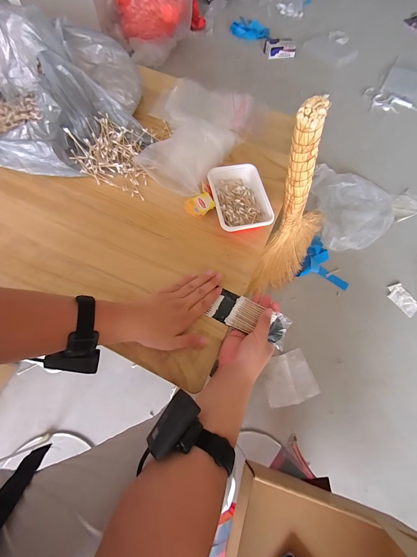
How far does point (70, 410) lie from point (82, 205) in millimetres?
679

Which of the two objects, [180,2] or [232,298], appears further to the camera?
[180,2]

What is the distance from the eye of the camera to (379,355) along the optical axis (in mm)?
887

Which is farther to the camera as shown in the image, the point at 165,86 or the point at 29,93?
the point at 165,86

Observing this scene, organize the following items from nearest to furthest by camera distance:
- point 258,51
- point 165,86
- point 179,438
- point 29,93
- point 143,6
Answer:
1. point 179,438
2. point 29,93
3. point 165,86
4. point 143,6
5. point 258,51

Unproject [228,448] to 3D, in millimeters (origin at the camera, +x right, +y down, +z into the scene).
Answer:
(25, 209, 314)

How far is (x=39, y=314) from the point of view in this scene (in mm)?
302

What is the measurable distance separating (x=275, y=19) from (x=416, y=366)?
94.68 inches

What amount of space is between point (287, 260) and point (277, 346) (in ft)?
1.85

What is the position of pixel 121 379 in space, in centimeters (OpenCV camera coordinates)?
(-29.7, 34.0, 85.8)

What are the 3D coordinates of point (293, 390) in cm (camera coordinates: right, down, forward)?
(28.6, 37.3, 84.3)

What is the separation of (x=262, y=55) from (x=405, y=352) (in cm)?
189.7

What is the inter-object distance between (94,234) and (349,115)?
5.027ft

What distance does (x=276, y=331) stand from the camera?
17.34 inches

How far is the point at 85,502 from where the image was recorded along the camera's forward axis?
314 millimetres

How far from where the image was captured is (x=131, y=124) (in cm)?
59.5

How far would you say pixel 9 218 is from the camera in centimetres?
52.0

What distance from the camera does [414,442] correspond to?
0.77 meters

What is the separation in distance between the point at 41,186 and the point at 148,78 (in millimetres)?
458

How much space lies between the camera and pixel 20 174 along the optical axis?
0.56 metres

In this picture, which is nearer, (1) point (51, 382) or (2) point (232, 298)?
(2) point (232, 298)

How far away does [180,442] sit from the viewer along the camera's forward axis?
11.67 inches

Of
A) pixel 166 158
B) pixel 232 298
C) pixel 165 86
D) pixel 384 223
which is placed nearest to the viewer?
pixel 232 298
